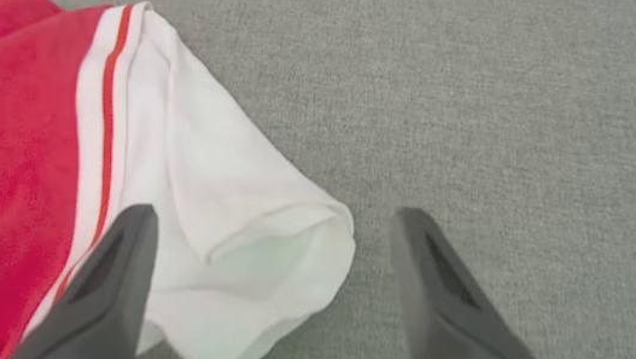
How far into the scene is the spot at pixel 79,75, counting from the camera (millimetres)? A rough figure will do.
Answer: 211 mm
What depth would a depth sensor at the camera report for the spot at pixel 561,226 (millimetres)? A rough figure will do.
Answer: 218 mm
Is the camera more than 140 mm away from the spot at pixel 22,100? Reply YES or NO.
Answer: YES
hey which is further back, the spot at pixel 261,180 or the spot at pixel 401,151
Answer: the spot at pixel 401,151
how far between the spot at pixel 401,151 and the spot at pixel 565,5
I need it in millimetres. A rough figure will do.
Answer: 121 mm
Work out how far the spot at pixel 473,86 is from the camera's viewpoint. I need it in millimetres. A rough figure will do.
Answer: 246 mm
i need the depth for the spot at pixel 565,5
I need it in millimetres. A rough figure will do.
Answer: 280 mm
